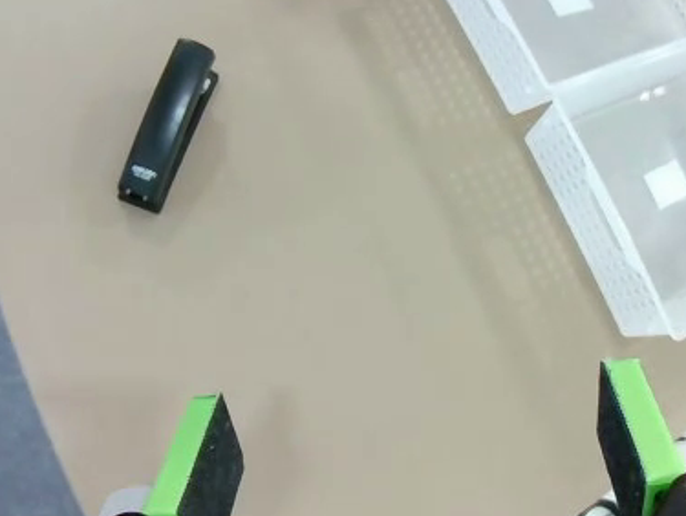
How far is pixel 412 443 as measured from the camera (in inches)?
18.54

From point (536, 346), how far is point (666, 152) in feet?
0.803

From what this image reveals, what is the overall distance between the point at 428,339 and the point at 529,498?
0.151 metres

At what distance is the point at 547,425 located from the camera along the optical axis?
1.635 ft

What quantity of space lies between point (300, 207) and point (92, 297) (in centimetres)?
16.6

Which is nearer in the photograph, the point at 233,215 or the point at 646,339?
the point at 233,215

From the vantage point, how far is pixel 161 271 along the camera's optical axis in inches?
18.00

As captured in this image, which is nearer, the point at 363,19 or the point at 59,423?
the point at 59,423

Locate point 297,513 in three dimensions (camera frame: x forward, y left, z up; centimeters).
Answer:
(44.2, 3.3, -17.9)

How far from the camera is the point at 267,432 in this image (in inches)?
17.72

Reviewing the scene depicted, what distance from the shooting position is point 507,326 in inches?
20.03

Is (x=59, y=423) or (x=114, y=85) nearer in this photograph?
(x=59, y=423)

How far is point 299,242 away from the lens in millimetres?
485

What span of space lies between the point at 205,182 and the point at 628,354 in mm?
375

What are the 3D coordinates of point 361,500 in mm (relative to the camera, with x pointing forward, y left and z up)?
(453, -12, -174)

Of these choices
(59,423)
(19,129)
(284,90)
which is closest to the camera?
(59,423)

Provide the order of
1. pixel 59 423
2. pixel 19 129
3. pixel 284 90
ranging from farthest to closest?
1. pixel 284 90
2. pixel 19 129
3. pixel 59 423

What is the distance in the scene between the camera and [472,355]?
1.630 feet

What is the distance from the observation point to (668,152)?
1.919 ft

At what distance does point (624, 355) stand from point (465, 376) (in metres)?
0.151

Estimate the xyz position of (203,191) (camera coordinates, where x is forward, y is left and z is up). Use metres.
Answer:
(0.477, 0.102, 0.048)

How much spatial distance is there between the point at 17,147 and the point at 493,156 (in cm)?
38.0

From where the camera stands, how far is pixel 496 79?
55.1cm
